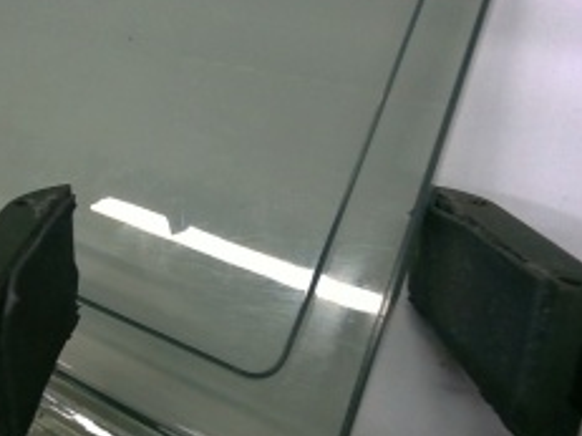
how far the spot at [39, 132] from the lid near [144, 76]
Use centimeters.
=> 3.2
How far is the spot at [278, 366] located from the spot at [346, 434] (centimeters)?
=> 1.6
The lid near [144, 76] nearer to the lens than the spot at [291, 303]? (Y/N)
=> N
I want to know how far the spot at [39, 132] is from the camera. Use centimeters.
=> 13.4
